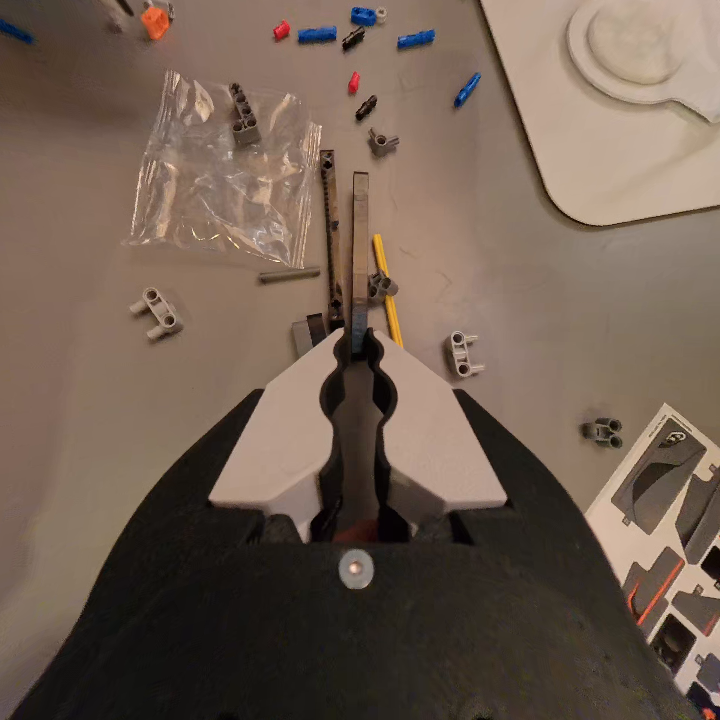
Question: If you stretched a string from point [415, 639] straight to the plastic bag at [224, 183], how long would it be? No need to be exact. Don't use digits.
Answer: Twenty centimetres

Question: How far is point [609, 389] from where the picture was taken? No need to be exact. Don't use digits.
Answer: Sixteen centimetres

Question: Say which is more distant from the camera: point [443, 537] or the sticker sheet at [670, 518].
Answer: The sticker sheet at [670, 518]

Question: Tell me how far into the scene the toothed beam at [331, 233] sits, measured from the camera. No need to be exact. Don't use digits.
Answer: Sixteen centimetres

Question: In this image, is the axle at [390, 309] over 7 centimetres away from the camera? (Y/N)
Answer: Y

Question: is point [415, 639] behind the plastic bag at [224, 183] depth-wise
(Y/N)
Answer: N

